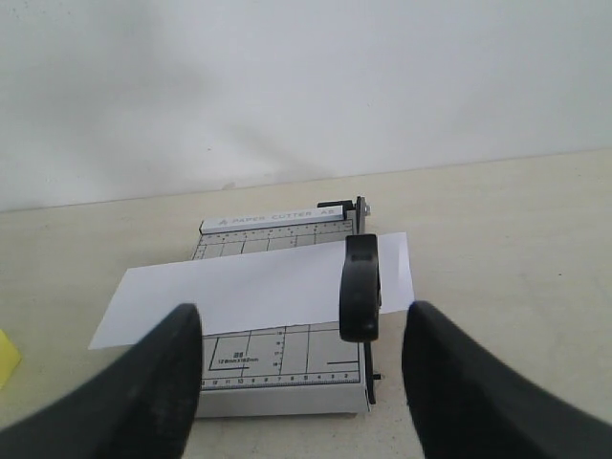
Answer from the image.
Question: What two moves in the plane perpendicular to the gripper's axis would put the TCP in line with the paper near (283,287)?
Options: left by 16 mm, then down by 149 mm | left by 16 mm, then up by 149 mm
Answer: left by 16 mm, then down by 149 mm

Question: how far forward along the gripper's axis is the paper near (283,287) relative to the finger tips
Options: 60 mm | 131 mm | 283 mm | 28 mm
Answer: 283 mm

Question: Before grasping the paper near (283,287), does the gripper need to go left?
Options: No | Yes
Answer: Yes

